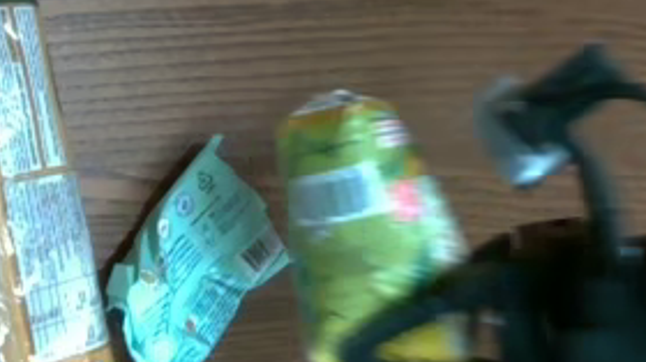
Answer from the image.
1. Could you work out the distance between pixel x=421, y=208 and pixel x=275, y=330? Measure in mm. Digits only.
150
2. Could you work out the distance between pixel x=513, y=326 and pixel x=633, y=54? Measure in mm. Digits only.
457
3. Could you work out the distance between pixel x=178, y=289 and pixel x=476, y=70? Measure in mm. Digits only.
284
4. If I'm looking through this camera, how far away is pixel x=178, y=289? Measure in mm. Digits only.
358
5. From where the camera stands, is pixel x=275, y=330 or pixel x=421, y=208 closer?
pixel x=421, y=208
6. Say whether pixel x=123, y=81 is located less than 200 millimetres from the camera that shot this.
nope
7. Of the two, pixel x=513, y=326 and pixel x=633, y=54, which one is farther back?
pixel x=633, y=54
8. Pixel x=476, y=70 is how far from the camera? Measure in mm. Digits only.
541
